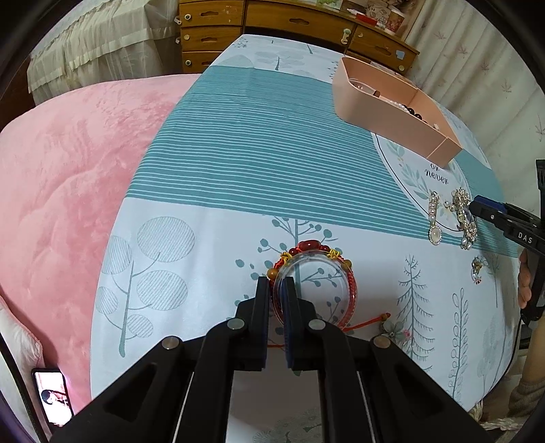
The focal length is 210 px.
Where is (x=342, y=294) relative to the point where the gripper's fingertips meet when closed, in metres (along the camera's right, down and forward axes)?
(0.049, 0.009, 0.003)

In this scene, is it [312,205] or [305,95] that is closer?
[312,205]

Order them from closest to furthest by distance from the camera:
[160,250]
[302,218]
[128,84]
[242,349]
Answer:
[242,349] → [160,250] → [302,218] → [128,84]

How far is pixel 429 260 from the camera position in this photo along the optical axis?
15.4 cm

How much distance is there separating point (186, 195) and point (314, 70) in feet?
0.93

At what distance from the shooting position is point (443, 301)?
5.55 inches

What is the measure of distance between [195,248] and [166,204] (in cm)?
4.2

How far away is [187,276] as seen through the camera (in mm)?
124

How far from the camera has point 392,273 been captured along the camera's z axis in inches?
5.68

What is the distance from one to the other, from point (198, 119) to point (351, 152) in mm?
154

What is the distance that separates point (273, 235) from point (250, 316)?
0.07 metres

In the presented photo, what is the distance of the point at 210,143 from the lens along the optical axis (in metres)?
0.17

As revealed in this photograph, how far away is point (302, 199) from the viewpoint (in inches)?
6.15

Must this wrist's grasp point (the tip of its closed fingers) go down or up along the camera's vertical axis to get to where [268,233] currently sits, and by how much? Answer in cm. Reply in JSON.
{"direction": "up", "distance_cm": 3.3}

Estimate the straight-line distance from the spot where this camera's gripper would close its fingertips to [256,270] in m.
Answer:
0.01

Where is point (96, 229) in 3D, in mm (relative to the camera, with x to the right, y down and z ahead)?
(-273, -3, 244)

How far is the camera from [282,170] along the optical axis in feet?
0.54

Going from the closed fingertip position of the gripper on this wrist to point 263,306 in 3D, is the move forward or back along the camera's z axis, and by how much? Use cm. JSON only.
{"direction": "back", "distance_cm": 4.1}

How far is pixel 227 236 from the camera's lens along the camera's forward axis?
137 millimetres

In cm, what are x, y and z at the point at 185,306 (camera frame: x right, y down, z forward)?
(-5.3, 4.7, 11.7)

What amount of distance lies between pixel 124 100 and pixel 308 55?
439 mm

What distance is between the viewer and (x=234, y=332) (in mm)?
72

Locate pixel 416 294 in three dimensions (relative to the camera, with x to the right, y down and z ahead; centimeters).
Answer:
(12.2, 5.3, 14.0)

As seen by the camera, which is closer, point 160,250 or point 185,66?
point 160,250

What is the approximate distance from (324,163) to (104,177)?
359 mm

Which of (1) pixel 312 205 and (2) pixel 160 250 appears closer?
(2) pixel 160 250

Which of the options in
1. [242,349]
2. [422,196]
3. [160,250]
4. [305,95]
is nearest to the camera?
[242,349]
